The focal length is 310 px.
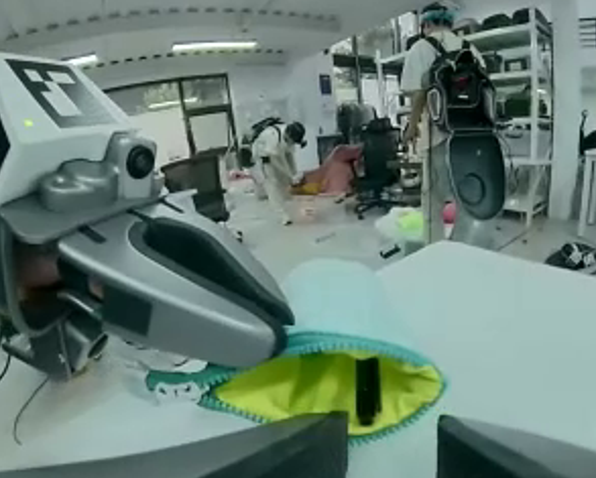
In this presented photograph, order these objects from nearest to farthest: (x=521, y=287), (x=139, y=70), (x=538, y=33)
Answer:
1. (x=521, y=287)
2. (x=538, y=33)
3. (x=139, y=70)

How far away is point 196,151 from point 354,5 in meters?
3.500

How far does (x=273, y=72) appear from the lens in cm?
569.3

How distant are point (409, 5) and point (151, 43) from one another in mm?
3674

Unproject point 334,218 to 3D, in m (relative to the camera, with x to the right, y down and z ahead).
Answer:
(0.416, -0.240, 3.613)

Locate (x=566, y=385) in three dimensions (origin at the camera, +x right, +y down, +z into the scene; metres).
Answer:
(0.198, 0.111, 0.159)

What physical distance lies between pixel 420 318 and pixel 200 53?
628.0 cm

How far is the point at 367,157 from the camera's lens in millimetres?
3553

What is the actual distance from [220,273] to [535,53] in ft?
10.200

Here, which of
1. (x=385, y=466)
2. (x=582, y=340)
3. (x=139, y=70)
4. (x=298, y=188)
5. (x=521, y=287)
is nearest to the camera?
(x=385, y=466)

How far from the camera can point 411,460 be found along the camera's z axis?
0.509 feet

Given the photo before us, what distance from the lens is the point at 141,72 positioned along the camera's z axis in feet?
16.517

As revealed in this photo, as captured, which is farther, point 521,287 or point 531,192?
point 531,192

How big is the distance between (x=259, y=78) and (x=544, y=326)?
248.74 inches

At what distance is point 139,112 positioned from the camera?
5.174 metres

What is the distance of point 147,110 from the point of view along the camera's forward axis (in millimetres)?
5222

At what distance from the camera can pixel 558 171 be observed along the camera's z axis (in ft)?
7.542

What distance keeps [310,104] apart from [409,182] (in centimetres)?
303.9

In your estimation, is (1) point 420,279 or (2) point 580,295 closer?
(2) point 580,295

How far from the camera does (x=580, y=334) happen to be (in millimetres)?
199

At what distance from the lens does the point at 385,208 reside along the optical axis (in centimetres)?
352.6

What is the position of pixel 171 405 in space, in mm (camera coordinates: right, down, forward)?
(-122, 146, 263)

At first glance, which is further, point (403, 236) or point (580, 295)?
point (403, 236)
